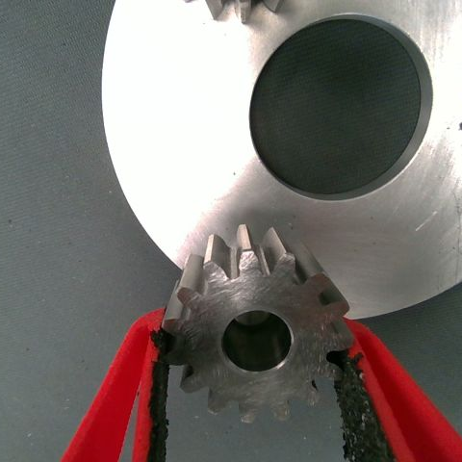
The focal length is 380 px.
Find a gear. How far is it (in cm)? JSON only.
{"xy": [249, 339], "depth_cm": 8.6}
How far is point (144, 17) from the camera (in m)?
0.097
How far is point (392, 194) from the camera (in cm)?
11.1
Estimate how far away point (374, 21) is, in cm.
9.9
